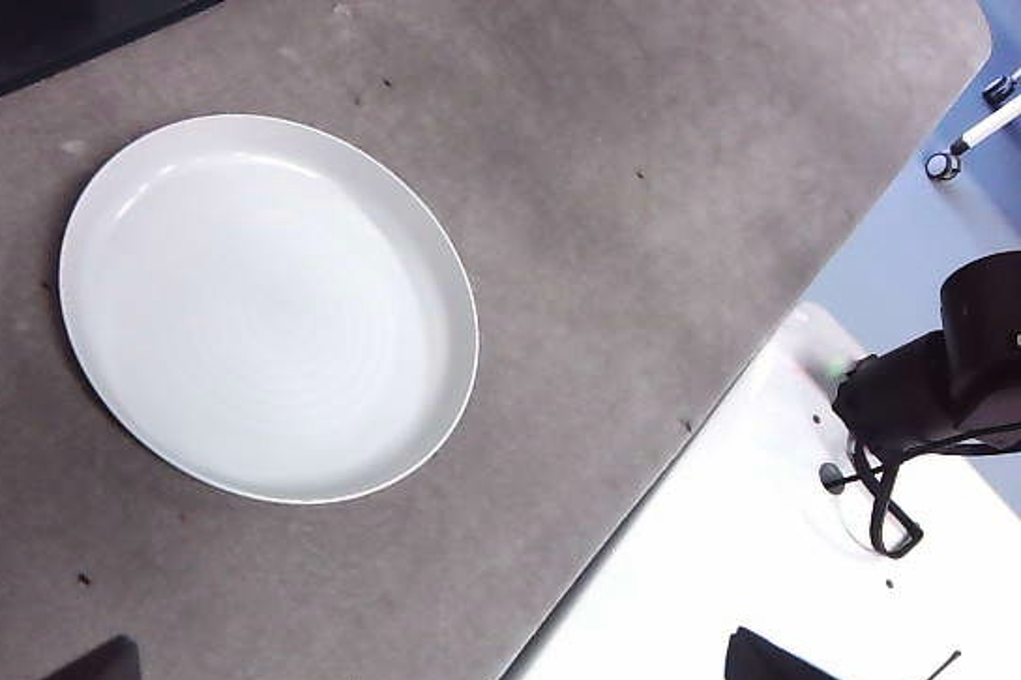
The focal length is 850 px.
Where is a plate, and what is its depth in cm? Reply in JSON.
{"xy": [268, 308], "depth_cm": 39.0}
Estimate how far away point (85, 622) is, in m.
0.322
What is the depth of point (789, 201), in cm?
58.3
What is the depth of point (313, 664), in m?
0.354
